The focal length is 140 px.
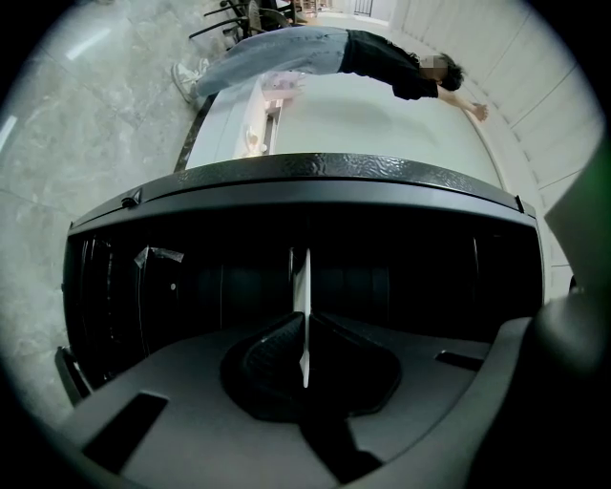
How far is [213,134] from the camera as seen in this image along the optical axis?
2.023 feet

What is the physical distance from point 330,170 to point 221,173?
0.065 metres

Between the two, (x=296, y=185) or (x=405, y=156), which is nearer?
(x=296, y=185)

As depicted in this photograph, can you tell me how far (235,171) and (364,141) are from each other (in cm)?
102.3

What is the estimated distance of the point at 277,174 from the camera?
0.240 ft

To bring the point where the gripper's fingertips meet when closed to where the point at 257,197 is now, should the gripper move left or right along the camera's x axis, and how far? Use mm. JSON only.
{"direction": "left", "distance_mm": 34}

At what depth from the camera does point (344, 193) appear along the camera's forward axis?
0.237 feet

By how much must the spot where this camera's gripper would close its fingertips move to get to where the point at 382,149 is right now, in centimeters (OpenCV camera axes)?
(48.3, -65.4, 64.6)

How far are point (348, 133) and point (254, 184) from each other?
1.061 m

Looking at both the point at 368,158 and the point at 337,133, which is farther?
the point at 337,133

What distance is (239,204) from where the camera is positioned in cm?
7.4

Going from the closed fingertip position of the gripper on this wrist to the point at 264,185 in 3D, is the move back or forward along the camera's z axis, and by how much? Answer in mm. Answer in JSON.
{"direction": "back", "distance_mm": 36}

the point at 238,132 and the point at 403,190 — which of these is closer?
the point at 403,190

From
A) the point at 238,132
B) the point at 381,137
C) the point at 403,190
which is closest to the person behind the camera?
the point at 403,190

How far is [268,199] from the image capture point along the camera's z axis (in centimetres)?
7.3

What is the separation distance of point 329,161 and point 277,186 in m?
0.032

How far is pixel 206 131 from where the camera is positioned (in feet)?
2.062

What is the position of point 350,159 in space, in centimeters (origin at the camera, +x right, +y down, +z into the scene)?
(2.6, -4.9, 7.3)

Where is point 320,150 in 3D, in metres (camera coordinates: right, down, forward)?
(0.094, -0.578, 0.797)

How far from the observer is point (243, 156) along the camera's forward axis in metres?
0.672

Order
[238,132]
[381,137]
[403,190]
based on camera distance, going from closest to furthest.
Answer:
[403,190], [238,132], [381,137]

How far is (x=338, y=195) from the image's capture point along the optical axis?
0.237ft

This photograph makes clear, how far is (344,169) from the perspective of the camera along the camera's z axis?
0.072 m

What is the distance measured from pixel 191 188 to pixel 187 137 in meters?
1.098

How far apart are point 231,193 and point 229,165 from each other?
20 millimetres

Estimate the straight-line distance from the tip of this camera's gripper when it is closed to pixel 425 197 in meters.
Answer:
0.112

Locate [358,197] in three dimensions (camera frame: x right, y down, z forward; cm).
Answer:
(2.8, -2.5, 7.2)
